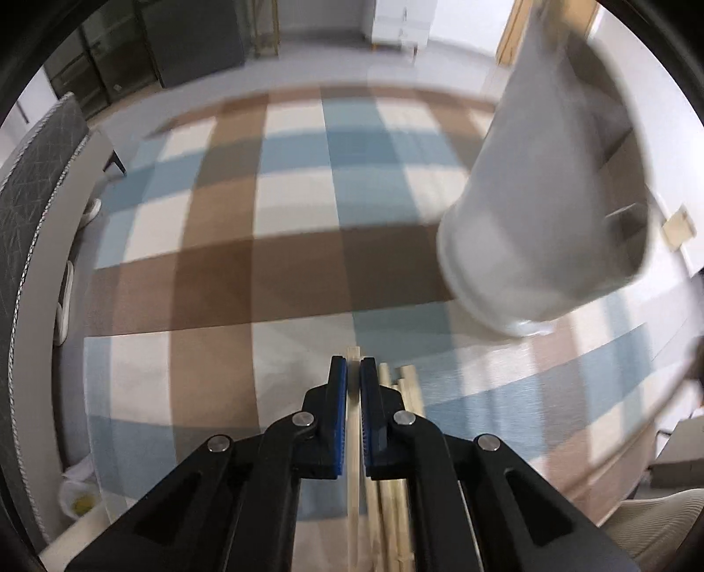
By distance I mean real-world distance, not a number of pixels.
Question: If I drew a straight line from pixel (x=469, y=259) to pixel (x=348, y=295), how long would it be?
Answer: 79 millimetres

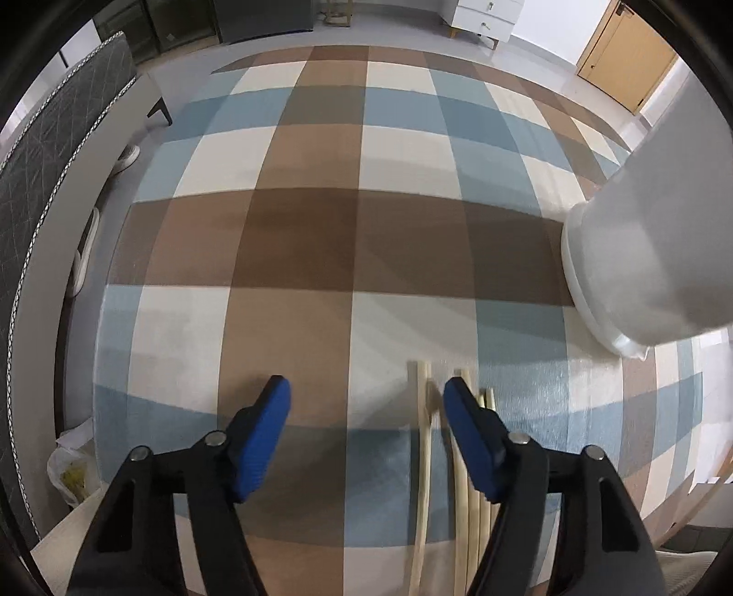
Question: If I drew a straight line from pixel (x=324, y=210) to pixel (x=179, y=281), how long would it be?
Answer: 90 millimetres

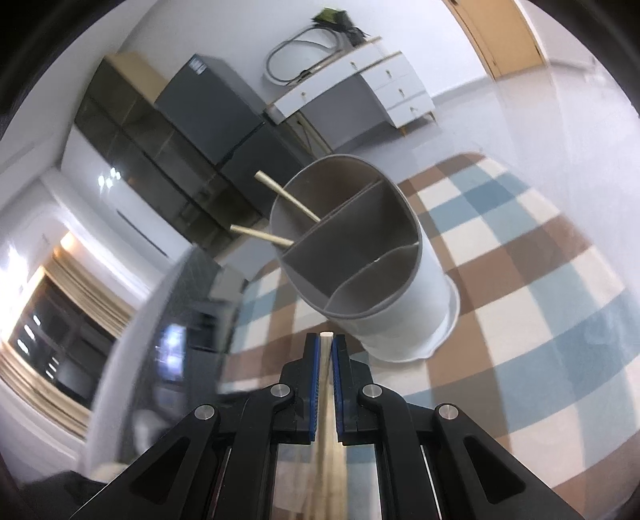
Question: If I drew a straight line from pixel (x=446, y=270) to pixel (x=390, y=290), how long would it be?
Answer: 127 millimetres

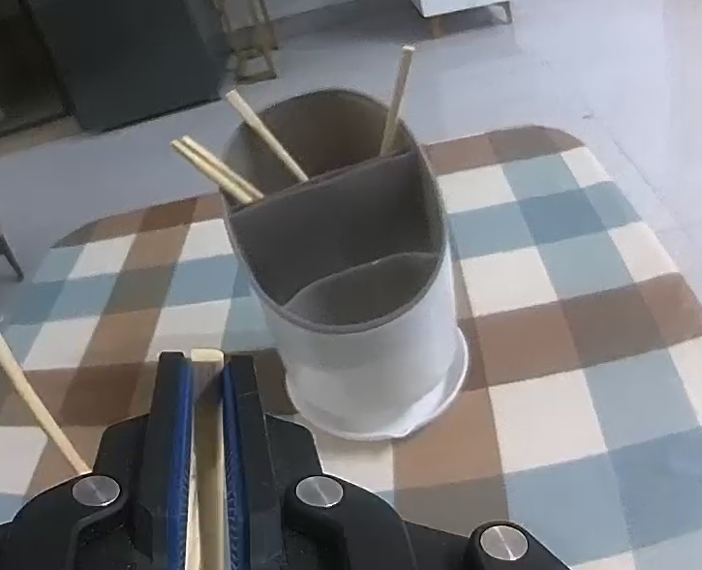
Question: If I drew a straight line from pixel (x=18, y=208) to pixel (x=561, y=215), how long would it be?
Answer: 1537 millimetres

